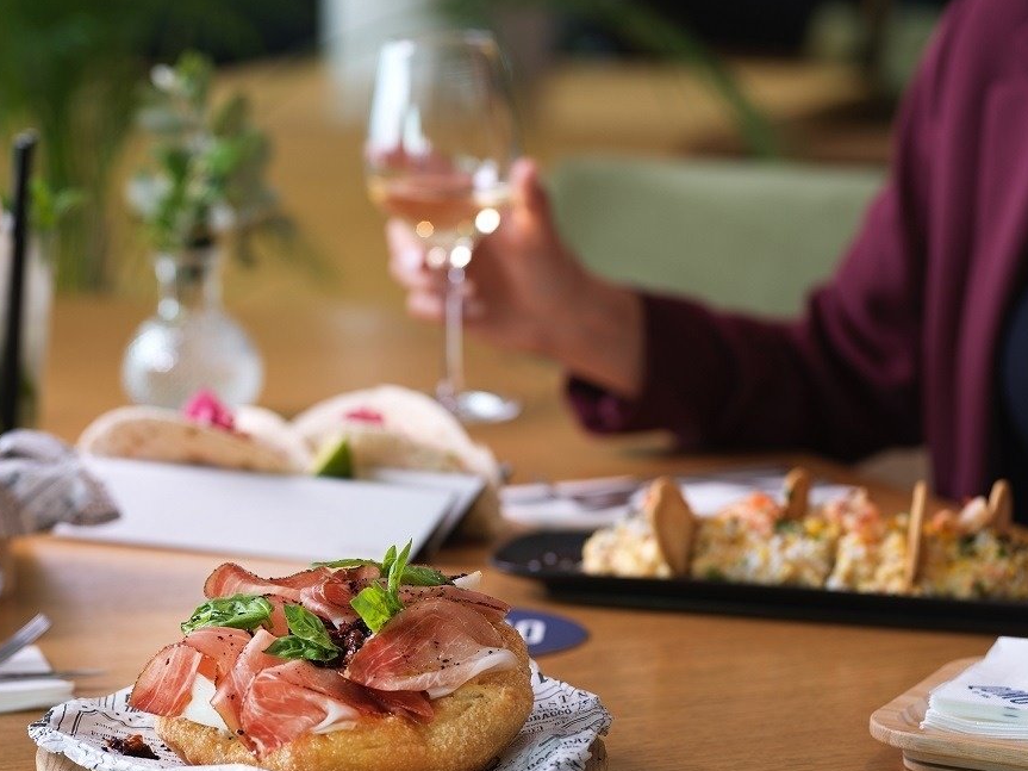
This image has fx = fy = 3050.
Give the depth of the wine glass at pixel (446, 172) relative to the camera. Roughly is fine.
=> 5ft
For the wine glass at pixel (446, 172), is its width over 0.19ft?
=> yes
